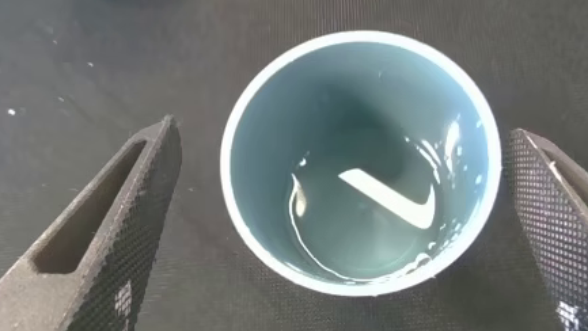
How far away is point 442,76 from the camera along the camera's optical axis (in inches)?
4.70

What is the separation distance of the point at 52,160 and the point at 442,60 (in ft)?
0.722

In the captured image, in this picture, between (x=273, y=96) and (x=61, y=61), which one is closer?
(x=273, y=96)

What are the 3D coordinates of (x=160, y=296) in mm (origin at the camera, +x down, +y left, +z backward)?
(63, 64, -214)

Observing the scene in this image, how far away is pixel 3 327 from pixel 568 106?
229mm

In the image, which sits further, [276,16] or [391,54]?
[276,16]

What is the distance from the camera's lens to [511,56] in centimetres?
21.7

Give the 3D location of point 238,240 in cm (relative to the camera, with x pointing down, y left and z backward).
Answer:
(3.6, 2.7, -21.5)

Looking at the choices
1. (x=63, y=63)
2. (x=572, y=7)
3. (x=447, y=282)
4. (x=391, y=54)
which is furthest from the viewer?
(x=63, y=63)

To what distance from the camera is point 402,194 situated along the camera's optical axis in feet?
0.652

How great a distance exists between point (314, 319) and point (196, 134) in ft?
0.364

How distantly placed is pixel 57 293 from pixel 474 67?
0.678 ft

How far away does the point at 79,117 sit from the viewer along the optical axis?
25.3cm

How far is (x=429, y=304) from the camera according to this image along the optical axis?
0.192 m

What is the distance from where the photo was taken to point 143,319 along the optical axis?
8.36 inches

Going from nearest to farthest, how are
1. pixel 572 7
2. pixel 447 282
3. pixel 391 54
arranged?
pixel 391 54 < pixel 447 282 < pixel 572 7

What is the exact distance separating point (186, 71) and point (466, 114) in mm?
172

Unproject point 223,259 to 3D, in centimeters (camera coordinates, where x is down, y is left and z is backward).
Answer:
(4.5, 3.4, -21.4)

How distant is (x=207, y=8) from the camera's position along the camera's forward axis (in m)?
0.258

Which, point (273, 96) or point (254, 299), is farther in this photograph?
point (254, 299)

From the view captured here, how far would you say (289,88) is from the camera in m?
0.138

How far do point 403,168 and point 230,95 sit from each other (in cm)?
10.1

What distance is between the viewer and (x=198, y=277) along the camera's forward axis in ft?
0.700
